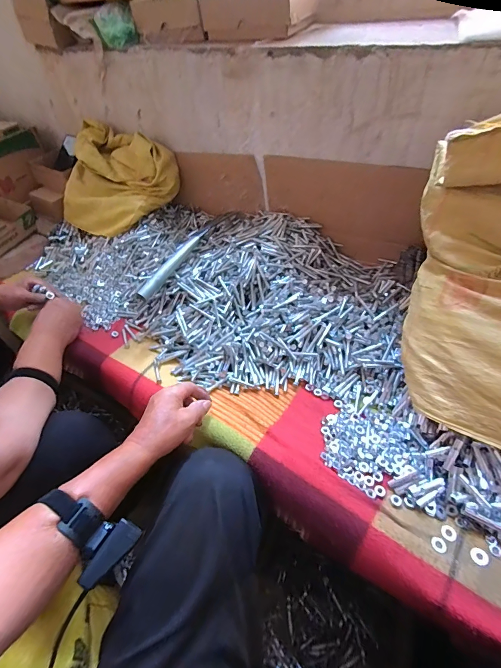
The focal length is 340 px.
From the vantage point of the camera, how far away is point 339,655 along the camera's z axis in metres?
0.63

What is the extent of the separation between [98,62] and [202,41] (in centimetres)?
27.5

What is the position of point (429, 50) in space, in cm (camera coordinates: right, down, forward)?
(24.7, -39.1, 46.3)

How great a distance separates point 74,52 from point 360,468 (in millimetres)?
1063

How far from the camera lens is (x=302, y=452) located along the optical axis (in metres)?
0.52

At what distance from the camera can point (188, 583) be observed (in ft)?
1.31

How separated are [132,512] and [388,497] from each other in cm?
50.3

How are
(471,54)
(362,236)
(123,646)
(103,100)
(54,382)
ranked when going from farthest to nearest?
(103,100), (362,236), (54,382), (471,54), (123,646)

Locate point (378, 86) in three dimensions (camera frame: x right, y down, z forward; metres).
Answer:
(0.197, -0.384, 0.518)

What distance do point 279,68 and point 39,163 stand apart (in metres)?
0.81

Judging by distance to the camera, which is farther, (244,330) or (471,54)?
(244,330)

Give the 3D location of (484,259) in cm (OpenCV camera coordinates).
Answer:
(29.8, -9.6, 44.1)

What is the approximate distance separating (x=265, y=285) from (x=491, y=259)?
0.36m

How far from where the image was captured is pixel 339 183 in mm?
679

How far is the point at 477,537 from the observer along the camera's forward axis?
436 millimetres

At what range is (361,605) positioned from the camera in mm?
695

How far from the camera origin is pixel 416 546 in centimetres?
43.5

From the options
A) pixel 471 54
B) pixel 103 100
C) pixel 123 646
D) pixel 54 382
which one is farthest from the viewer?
pixel 103 100

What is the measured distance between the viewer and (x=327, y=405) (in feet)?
1.89

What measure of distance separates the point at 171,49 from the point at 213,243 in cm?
37.9

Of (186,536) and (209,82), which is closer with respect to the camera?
(186,536)

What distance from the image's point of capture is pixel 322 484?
475 millimetres

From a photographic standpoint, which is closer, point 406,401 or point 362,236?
point 406,401
